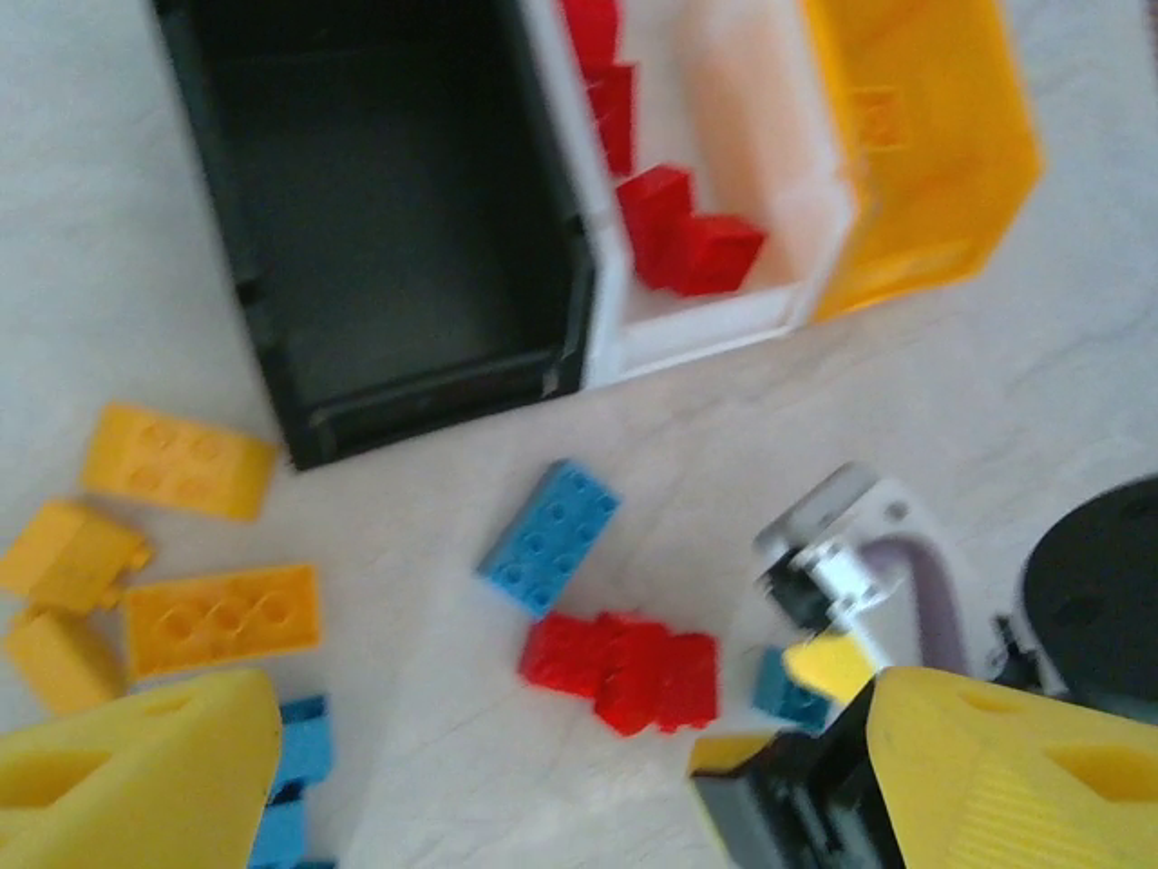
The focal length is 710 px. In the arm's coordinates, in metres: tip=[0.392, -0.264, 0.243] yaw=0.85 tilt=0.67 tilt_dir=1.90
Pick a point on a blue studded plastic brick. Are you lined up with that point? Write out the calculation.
Blue studded plastic brick: at (532, 562)
Where the gripper would land, going straight down: (377, 581)
Offset right in the image ≈ 0.061 m
Offset up in the image ≈ 0.007 m
Image right, in the arm's axes = (cos(yaw), sin(yaw)) = (cos(0.85), sin(0.85)) = (0.660, 0.751)
Image up, in the arm's axes = (-sin(yaw), cos(yaw)) = (-0.751, 0.660)
Move = offset right × image right + offset up × image up = 0.061 × (0.660, 0.751) + 0.007 × (-0.751, 0.660) = (0.035, 0.050) m
Goal = tip + move = (0.392, -0.264) + (0.035, 0.050) = (0.427, -0.214) m
Length of the move = √(0.035² + 0.050²) = 0.061 m
Lined up (within 0.02 m)? 0.061 ≥ 0.02, so no
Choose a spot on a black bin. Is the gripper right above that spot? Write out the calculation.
Black bin: at (408, 245)
Where the gripper would land, going straight down: (377, 581)
Offset right in the image ≈ 0.009 m
Offset up in the image ≈ 0.143 m
Image right, in the arm's axes = (cos(yaw), sin(yaw)) = (cos(0.85), sin(0.85)) = (0.660, 0.751)
Image up, in the arm's axes = (-sin(yaw), cos(yaw)) = (-0.751, 0.660)
Move = offset right × image right + offset up × image up = 0.009 × (0.660, 0.751) + 0.143 × (-0.751, 0.660) = (-0.101, 0.101) m
Goal = tip + move = (0.392, -0.264) + (-0.101, 0.101) = (0.291, -0.163) m
Length of the move = √((-0.101)² + 0.101²) = 0.143 m
Lined up (within 0.02 m)? 0.143 ≥ 0.02, so no
